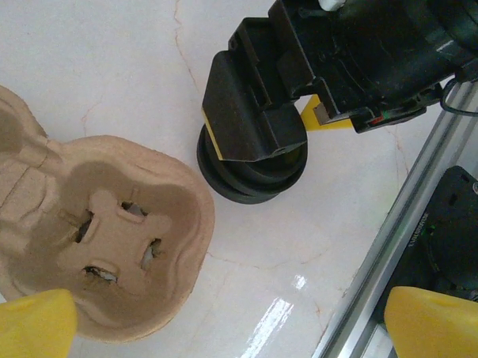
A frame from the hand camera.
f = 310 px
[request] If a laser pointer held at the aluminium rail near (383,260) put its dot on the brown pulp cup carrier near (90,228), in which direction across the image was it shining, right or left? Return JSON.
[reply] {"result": "left"}
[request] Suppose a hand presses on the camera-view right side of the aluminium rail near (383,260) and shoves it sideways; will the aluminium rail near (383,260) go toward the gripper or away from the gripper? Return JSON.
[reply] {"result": "toward the gripper"}
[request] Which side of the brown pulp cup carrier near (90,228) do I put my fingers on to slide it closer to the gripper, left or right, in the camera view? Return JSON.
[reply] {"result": "left"}
